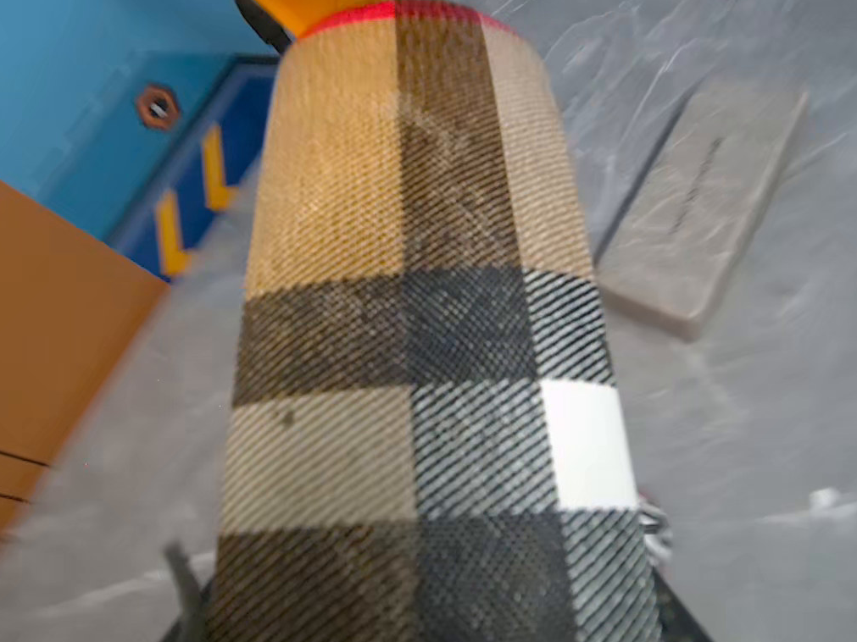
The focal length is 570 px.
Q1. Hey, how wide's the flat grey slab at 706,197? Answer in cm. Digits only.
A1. 7.9

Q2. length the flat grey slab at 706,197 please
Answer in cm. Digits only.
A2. 18.4

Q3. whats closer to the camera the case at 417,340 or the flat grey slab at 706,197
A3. case

